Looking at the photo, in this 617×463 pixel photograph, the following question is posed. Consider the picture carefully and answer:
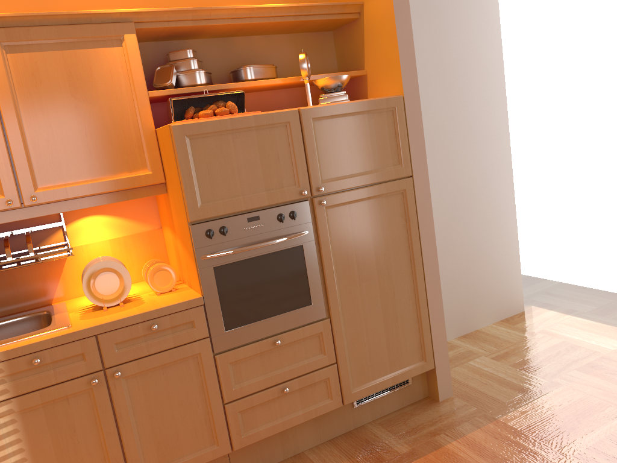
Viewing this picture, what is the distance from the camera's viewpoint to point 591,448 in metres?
2.42

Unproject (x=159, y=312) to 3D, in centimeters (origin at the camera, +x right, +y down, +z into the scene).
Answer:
(-63, 34, 224)

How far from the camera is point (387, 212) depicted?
2739 millimetres

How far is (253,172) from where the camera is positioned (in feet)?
7.83

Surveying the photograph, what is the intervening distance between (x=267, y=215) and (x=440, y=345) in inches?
50.2

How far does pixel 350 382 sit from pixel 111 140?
5.36 feet

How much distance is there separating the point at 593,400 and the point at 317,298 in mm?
1559

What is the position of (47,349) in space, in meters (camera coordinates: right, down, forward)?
(-1.01, 0.46, 2.06)

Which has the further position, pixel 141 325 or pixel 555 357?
pixel 555 357

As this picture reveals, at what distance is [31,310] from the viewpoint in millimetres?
2488

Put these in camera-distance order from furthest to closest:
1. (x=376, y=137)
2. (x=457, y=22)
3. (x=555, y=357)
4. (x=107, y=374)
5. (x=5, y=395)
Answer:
(x=457, y=22) → (x=555, y=357) → (x=376, y=137) → (x=107, y=374) → (x=5, y=395)

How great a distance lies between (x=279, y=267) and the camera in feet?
8.15

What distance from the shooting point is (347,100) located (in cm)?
260

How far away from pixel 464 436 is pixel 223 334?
1.31m

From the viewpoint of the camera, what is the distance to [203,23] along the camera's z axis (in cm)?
251

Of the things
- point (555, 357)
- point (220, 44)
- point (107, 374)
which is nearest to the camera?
point (107, 374)

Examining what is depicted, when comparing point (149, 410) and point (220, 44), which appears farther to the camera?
point (220, 44)

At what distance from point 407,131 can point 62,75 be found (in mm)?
1626

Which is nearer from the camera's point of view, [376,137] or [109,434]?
[109,434]

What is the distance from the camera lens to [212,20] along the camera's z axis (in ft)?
8.31

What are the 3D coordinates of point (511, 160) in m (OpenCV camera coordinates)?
(1.49, -0.52, 3.92)

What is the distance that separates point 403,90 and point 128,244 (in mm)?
1607

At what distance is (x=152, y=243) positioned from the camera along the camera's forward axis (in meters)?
2.79
